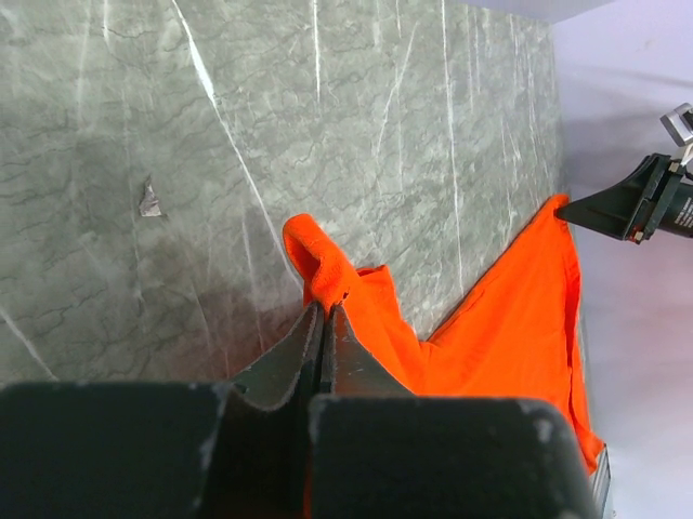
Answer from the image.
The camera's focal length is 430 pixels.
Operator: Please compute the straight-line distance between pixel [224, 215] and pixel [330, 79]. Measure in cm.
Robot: ~10.2 cm
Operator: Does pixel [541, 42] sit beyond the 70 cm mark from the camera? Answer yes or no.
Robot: No
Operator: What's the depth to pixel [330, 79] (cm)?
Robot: ~22.5 cm
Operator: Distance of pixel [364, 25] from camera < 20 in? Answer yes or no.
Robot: Yes
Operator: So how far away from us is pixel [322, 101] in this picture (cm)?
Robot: ~21.9 cm
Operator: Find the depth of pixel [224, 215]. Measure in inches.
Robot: ~6.9 in
